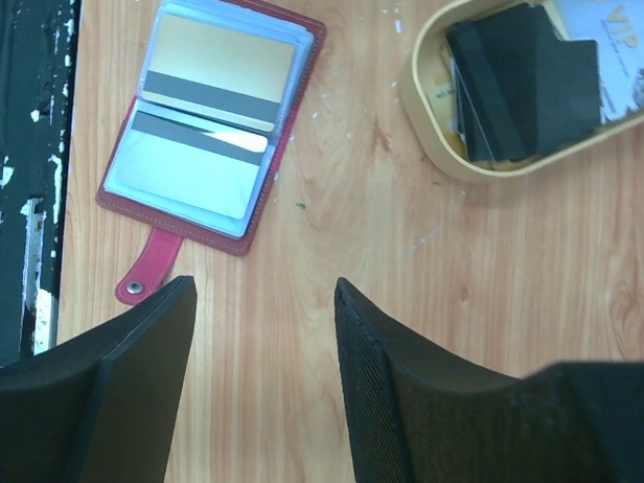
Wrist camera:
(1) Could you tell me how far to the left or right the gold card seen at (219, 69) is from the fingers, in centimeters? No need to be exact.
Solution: left by 3 centimeters
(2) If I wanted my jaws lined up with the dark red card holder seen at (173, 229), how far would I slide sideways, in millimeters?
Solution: left by 61 millimeters
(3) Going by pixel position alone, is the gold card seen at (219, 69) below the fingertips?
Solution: no
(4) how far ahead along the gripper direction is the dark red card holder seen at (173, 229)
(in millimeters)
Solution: 104 millimeters
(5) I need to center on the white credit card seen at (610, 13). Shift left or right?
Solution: right
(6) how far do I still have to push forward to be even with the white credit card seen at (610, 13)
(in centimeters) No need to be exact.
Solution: 19 centimeters
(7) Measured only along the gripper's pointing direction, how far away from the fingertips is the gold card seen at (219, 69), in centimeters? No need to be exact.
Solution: 17 centimeters
